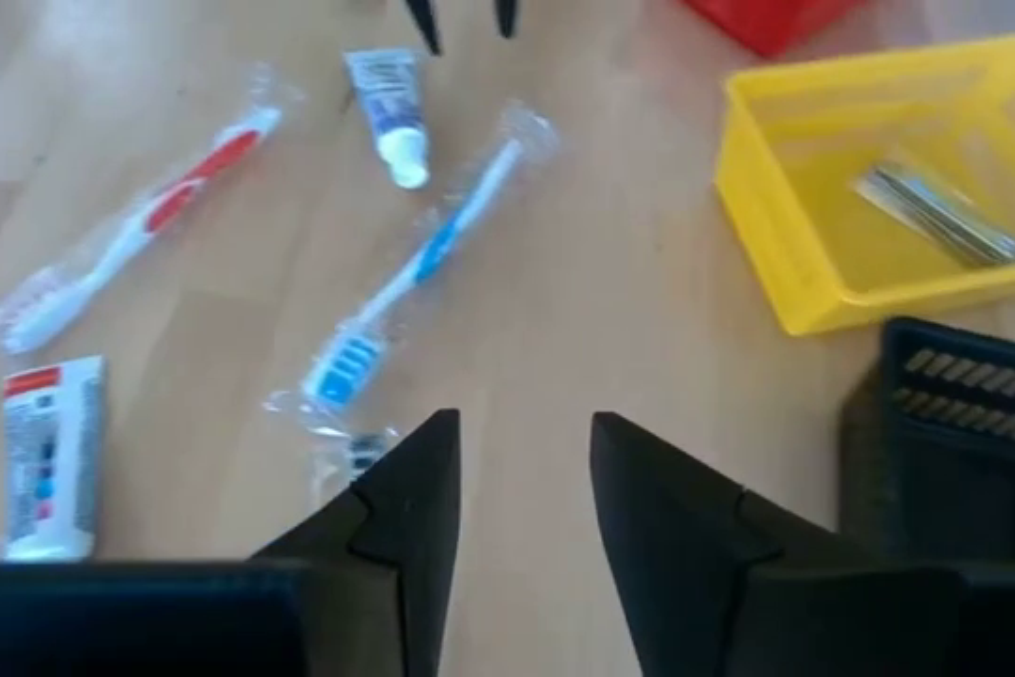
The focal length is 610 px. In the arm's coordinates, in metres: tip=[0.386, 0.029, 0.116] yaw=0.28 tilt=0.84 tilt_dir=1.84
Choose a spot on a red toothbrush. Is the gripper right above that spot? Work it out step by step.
Red toothbrush: pixel (140, 215)
Going straight down, the gripper lands at: (500, 550)
Error right in the picture ≈ -0.160 m
Error up in the picture ≈ 0.141 m
Picture right, in the arm's axes = (cos(yaw), sin(yaw)) = (cos(0.28), sin(0.28)) = (0.961, 0.276)
Picture up, in the arm's axes = (-sin(yaw), cos(yaw)) = (-0.276, 0.961)
Move = error right * picture right + error up * picture up = -0.160 * (0.961, 0.276) + 0.141 * (-0.276, 0.961) = (-0.193, 0.091) m
New position = tip + move = (0.386, 0.029) + (-0.193, 0.091) = (0.193, 0.120) m
Length of the move = sqrt((-0.193)^2 + 0.091^2) = 0.213 m
Lined up (within 0.02 m)? 0.213 >= 0.02, so no
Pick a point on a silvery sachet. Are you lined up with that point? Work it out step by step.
Silvery sachet: pixel (938, 207)
Going straight down, the gripper lands at: (500, 550)
Error right in the picture ≈ 0.216 m
Error up in the picture ≈ 0.156 m
Picture right, in the arm's axes = (cos(yaw), sin(yaw)) = (cos(0.28), sin(0.28)) = (0.961, 0.276)
Picture up, in the arm's axes = (-sin(yaw), cos(yaw)) = (-0.276, 0.961)
Move = error right * picture right + error up * picture up = 0.216 * (0.961, 0.276) + 0.156 * (-0.276, 0.961) = (0.165, 0.210) m
New position = tip + move = (0.386, 0.029) + (0.165, 0.210) = (0.551, 0.239) m
Length of the move = sqrt(0.165^2 + 0.210^2) = 0.267 m
Lined up (within 0.02 m)? 0.267 >= 0.02, so no
